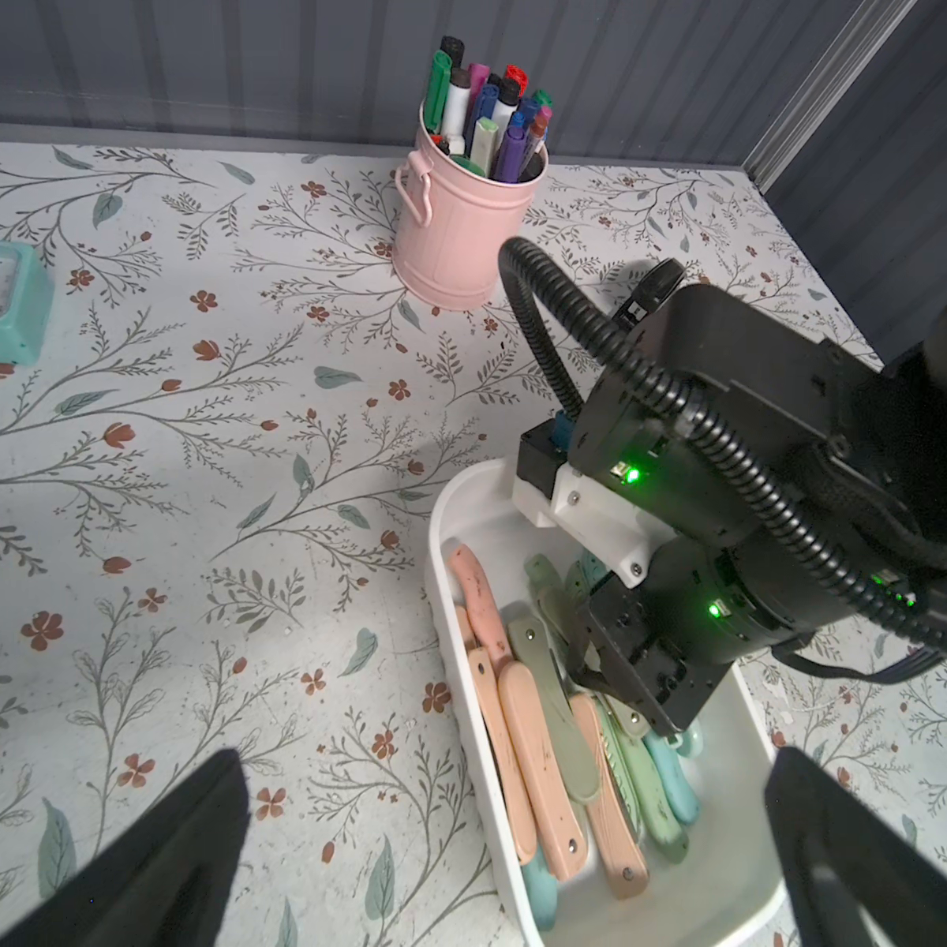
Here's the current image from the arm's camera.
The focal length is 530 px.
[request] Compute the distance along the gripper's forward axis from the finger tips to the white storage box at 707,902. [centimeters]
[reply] 8.4 centimeters
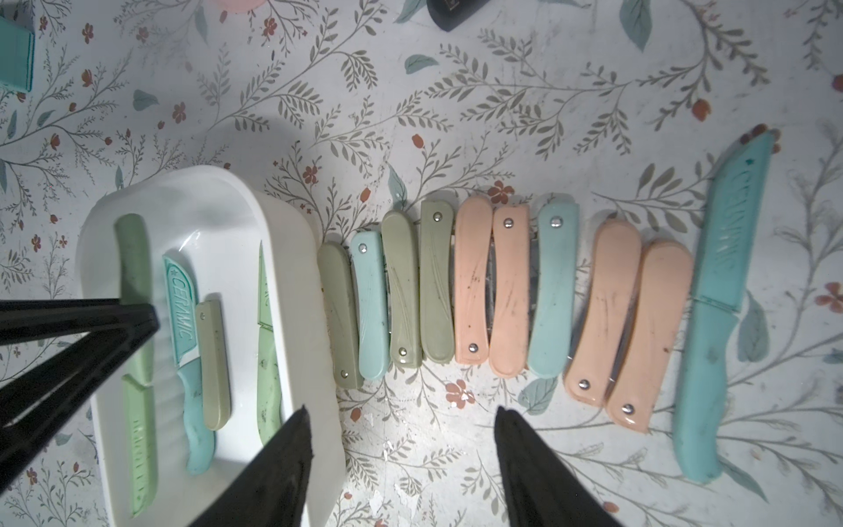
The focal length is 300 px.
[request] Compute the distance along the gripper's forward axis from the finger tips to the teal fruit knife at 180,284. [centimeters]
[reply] 15.0 centimeters
